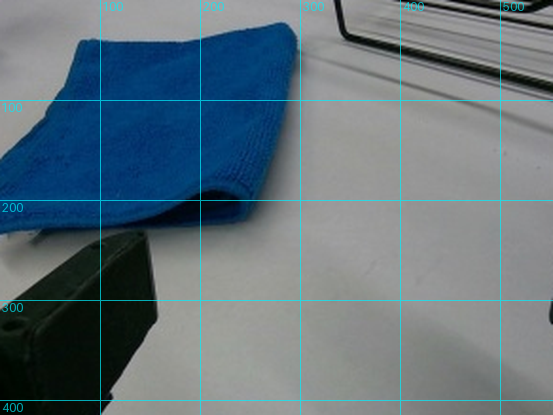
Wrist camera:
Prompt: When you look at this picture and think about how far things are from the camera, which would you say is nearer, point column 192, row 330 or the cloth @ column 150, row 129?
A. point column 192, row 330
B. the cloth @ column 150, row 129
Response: A

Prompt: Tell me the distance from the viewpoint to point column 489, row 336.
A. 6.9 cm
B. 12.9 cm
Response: B

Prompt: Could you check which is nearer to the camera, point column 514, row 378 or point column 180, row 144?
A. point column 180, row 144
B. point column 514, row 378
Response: B

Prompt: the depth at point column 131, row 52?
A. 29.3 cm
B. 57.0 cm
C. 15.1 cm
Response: A

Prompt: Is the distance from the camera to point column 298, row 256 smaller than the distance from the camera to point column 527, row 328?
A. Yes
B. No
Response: B

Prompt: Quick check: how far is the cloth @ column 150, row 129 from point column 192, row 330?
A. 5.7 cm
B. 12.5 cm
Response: B

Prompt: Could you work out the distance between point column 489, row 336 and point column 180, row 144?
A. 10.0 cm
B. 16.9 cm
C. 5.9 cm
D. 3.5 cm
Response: B

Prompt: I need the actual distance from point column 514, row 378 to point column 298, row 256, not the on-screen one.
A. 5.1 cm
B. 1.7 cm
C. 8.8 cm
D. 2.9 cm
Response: C

